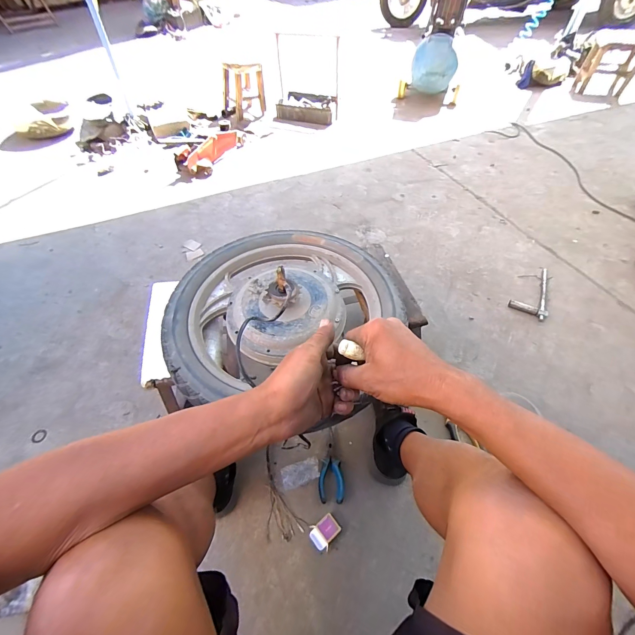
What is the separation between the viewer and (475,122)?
5.470ft

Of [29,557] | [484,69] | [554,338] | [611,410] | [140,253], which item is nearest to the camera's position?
[29,557]

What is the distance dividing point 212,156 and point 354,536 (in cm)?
152.0

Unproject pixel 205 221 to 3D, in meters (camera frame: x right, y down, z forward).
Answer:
(-0.439, -0.374, 1.214)

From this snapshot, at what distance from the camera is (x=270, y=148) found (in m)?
1.581

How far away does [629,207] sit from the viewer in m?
1.203

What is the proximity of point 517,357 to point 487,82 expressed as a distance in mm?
1948

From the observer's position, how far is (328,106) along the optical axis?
5.638 feet

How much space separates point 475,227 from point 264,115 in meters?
1.349

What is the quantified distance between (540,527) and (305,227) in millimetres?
1096

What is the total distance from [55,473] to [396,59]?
9.195 feet

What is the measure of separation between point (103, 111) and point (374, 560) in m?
2.403

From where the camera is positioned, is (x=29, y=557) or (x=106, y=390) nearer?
(x=29, y=557)

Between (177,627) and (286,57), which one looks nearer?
(177,627)

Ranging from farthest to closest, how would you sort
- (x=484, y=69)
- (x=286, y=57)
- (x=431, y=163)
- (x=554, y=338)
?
(x=484, y=69) > (x=286, y=57) > (x=431, y=163) > (x=554, y=338)

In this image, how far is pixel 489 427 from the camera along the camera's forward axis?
0.258 m

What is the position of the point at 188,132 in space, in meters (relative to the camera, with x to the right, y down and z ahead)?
(-0.679, -0.974, 1.640)

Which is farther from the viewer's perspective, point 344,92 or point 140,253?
point 344,92

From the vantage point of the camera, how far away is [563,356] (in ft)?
2.807

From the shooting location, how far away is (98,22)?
1234 mm

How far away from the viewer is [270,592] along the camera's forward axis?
0.566 m

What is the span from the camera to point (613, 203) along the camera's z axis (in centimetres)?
122.4

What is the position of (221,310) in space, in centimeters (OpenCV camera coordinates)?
(-18.0, -1.3, 58.3)
